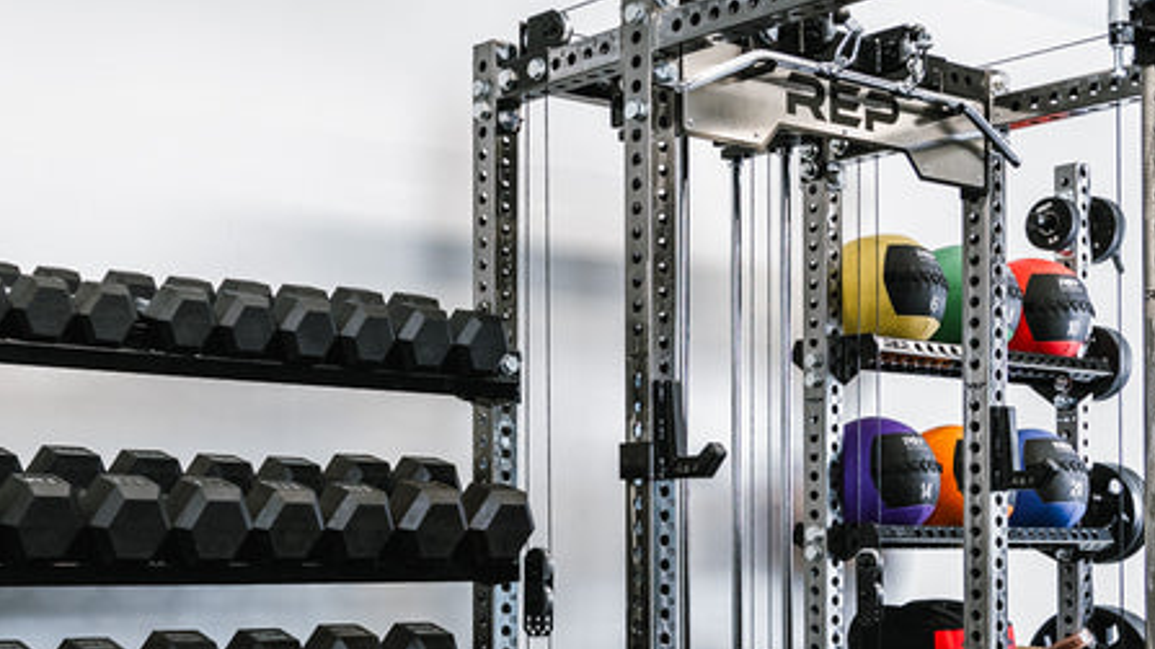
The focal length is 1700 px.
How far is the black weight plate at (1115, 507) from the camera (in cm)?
412.5
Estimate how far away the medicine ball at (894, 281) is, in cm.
371.3
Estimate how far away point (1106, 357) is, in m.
4.160
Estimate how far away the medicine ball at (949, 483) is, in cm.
384.0
